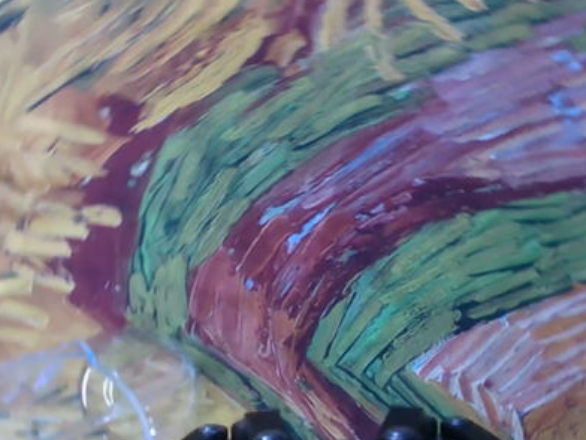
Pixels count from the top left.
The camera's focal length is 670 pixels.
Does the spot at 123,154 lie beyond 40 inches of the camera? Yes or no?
No
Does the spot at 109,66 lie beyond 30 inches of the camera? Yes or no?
No
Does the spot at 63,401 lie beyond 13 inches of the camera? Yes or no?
Yes
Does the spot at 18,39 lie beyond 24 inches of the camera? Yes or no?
No
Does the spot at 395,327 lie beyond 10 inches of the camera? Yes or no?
Yes
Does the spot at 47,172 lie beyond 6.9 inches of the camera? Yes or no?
Yes
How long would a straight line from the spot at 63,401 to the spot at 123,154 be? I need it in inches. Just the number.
6.3
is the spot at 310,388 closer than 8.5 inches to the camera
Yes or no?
No
